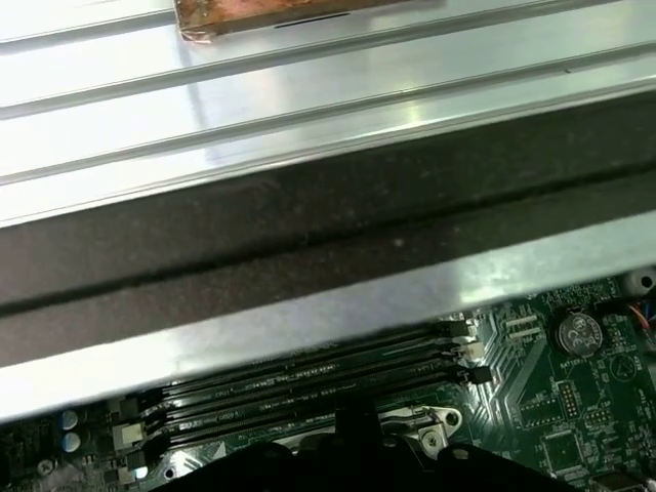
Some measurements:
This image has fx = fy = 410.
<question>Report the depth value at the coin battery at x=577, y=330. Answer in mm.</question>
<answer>Approximately 182 mm</answer>
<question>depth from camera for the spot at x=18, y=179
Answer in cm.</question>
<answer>Approximately 21.2 cm</answer>
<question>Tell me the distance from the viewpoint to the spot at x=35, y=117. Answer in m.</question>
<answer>Approximately 0.218 m</answer>
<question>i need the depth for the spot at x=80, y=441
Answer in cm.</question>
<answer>Approximately 16.9 cm</answer>
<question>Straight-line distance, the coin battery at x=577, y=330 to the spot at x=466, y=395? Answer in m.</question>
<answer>Approximately 0.058 m</answer>
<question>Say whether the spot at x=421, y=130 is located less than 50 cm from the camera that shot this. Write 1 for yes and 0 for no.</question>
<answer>1</answer>
